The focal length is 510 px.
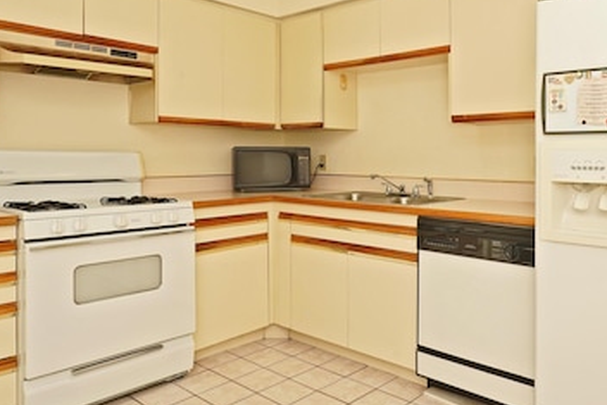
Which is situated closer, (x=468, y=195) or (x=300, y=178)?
(x=468, y=195)

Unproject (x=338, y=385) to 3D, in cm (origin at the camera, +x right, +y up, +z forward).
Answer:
(21, -96, 284)

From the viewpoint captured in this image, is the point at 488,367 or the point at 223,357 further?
the point at 223,357

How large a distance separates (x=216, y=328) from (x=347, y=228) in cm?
99

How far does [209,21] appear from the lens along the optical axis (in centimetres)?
344

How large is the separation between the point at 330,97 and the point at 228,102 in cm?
71

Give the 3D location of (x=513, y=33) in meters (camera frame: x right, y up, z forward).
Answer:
(1.10, 0.89, 2.50)

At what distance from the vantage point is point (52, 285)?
251cm

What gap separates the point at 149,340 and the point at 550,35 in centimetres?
242

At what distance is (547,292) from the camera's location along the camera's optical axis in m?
1.99

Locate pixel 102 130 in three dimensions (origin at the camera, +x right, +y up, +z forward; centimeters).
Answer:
(-124, 47, 336)

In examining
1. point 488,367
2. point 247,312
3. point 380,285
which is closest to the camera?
point 488,367

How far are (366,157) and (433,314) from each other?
4.83 ft

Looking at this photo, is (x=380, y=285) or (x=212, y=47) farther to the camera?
(x=212, y=47)

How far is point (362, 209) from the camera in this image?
2878 mm

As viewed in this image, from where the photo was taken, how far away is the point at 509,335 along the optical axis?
2274 mm

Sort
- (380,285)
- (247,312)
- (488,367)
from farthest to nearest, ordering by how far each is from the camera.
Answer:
1. (247,312)
2. (380,285)
3. (488,367)

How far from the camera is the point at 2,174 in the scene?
2.89 metres

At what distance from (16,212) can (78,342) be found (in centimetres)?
66

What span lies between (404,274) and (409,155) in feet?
3.40

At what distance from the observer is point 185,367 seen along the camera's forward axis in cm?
300

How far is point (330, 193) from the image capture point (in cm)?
378

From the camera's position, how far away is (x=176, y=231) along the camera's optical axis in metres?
2.91
